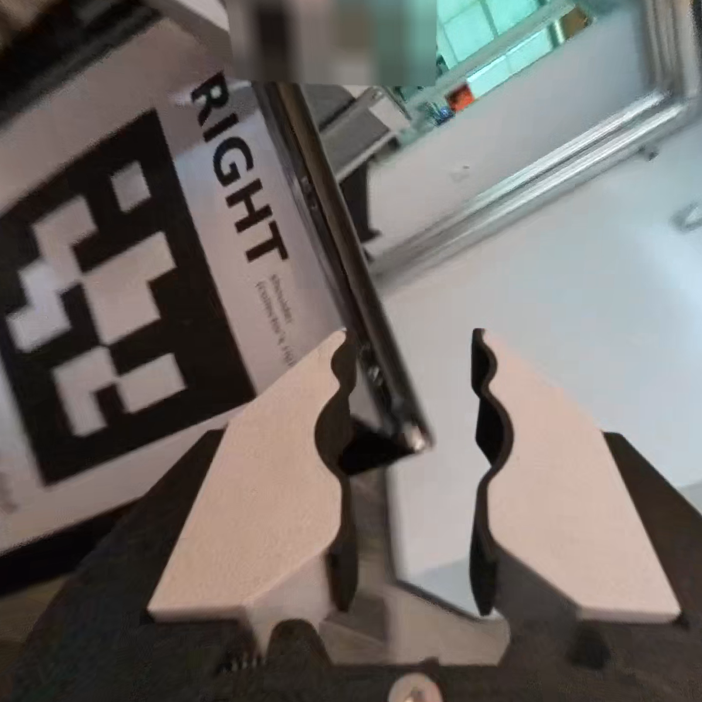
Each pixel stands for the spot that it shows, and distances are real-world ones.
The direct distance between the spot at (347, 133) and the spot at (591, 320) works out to 2353 mm.
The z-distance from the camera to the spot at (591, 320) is 2426 mm.
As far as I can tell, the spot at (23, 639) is 1120 mm from the camera.
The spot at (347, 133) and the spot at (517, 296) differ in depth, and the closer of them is the spot at (347, 133).
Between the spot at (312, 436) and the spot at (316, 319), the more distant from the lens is the spot at (316, 319).
